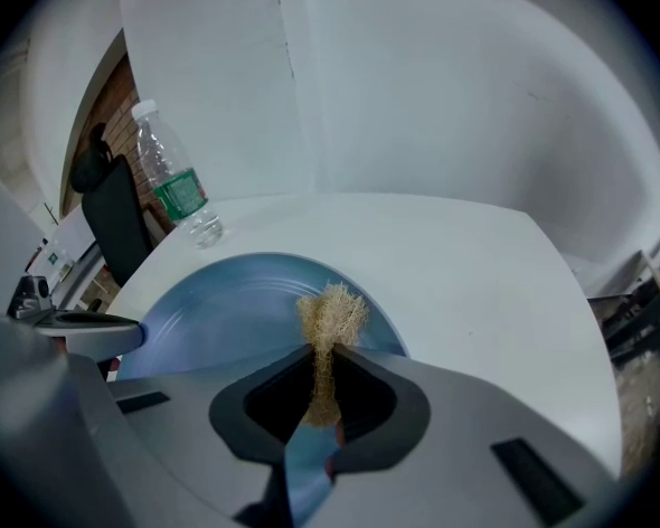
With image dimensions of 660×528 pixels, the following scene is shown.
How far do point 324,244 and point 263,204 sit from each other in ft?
0.617

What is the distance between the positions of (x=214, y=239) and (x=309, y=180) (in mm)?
205

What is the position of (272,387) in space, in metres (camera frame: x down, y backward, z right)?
(0.054, -0.062, -0.025)

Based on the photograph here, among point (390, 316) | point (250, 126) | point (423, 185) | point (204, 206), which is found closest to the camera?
point (390, 316)

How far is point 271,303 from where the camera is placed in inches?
5.88

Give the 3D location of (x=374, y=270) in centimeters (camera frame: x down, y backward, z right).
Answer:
(0.7, -17.8, 4.7)

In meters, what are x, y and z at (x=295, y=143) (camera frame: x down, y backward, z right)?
(-0.213, -0.257, -0.059)

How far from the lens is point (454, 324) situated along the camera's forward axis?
5.03 inches

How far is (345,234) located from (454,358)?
0.180m

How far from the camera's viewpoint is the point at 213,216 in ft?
0.748

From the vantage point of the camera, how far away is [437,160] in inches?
10.43

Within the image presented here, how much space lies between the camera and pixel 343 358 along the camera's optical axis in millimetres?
87

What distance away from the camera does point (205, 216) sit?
0.212 metres

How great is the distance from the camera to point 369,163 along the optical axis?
288 mm

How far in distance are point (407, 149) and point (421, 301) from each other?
10.77 inches

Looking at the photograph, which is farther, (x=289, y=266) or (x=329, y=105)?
(x=329, y=105)

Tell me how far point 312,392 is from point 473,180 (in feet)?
1.504

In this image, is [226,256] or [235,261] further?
[226,256]

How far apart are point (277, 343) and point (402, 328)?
0.106 meters

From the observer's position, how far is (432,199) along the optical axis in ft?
0.871

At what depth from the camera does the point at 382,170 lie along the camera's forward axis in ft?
0.974

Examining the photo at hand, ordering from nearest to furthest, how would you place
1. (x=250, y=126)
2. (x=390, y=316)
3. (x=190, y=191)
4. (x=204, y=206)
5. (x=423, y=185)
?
1. (x=390, y=316)
2. (x=190, y=191)
3. (x=204, y=206)
4. (x=250, y=126)
5. (x=423, y=185)

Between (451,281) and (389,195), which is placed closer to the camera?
(451,281)
